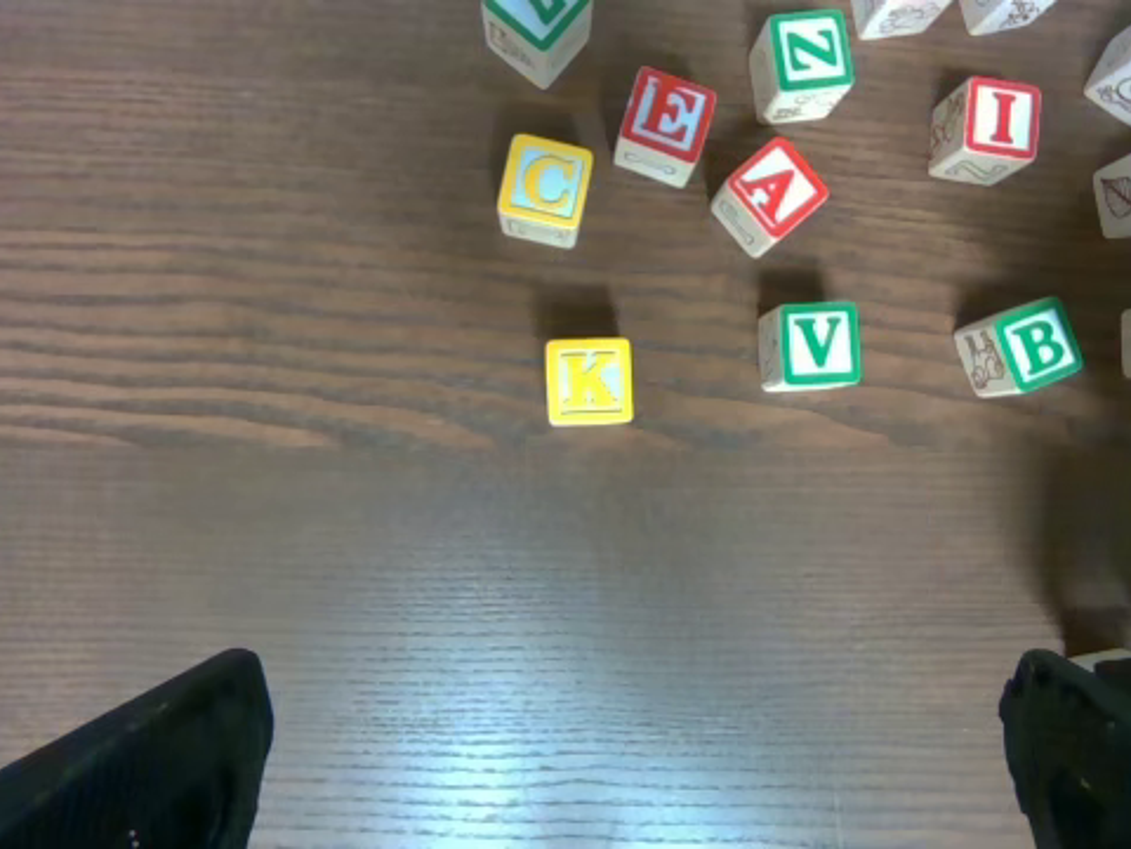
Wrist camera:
If the green-faced cube at x=809, y=331's image x-coordinate (increasing rightward) were mistakenly reported using the wooden block at x=983, y=133's, would the value be too small or too large?
Answer: too large
Drag the wooden block at x=983, y=133 horizontally toward the nearest side edge of the frame. Which of its sides is at the back, right or left?
Answer: left
Suppose the image were accidentally flipped left-to-right. On which side of centre would the green-faced cube at x=809, y=331 then be, right or left?
Answer: left
